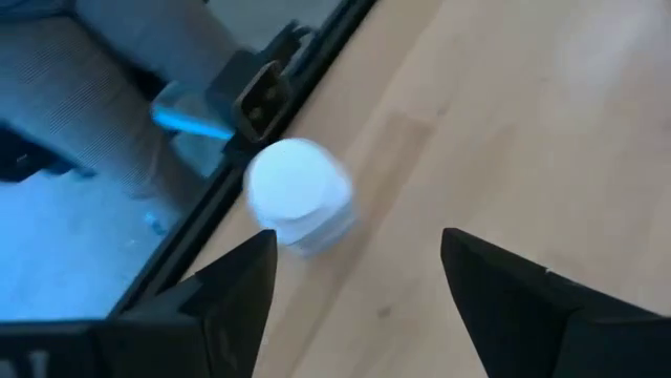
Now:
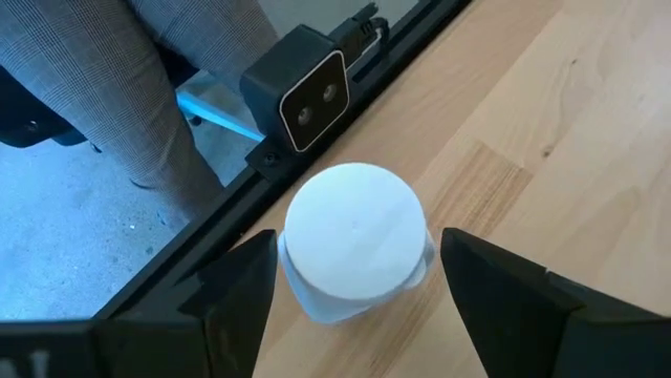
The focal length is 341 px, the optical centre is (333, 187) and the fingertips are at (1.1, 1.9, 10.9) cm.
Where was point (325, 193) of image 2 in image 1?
[272, 167]
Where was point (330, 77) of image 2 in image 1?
[268, 82]
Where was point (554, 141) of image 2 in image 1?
[446, 101]
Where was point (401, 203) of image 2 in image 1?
[319, 166]
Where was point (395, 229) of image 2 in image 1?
[322, 184]
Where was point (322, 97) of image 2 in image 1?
[266, 97]
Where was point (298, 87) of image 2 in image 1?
[249, 92]
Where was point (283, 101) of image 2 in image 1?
[241, 104]
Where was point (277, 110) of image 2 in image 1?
[237, 112]
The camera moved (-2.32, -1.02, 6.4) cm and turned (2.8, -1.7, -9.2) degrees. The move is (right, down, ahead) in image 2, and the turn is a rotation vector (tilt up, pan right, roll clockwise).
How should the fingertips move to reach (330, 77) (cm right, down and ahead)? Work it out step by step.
Match in image 1: (268, 82)
Lens distortion: small
With the camera's turn undone = (268, 82) rotated by (-2.8, 1.7, 9.2) degrees = (295, 92)
Parallax in x = 295 - 330 = -35 px
Pixels from centre = 295 - 333 = -38 px
Depth = (focal length × move right - pixels from centre × move ahead) / parallax = (341 × (-2.32) - (-38) × 6.4) / (-35) = (-791.12 - (-243.2)) / (-35) = -547.92 / (-35) = 15.7 cm
Right of the camera = (x - centre x) × depth / focal length = (330 - 333) × 15.7 / 341 = -0.1 cm
Down from the camera = (y - centre y) × depth / focal length = (77 - 187) × 15.7 / 341 = -5.1 cm
Offset = (right, down, depth) - fingertips = (-0.1, -5.1, 15.7) - (1.1, 1.9, 10.9) = (-1.2, -7.0, 4.8) cm
Is that point where the fingertips would close? no
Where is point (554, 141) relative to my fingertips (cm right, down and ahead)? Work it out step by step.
Match in image 1: (446, 101)
Lens distortion: small
With the camera's turn undone = (446, 101) rotated by (-2.8, 1.7, 9.2) degrees = (467, 138)
Parallax in x = 467 - 554 = -87 px
Pixels from centre = 467 - 333 = 134 px
Depth = (focal length × move right - pixels from centre × move ahead) / parallax = (341 × (-2.32) - 134 × 6.4) / (-87) = (-791.12 - 857.6) / (-87) = -1648.72 / (-87) = 19.0 cm
Right of the camera ≈ 12.5 cm
Down from the camera ≈ -2.6 cm
Offset = (right, down, depth) - fingertips = (12.5, -2.6, 19.0) - (1.1, 1.9, 10.9) = (11.4, -4.5, 8.1) cm
Is that point where the fingertips would close? no
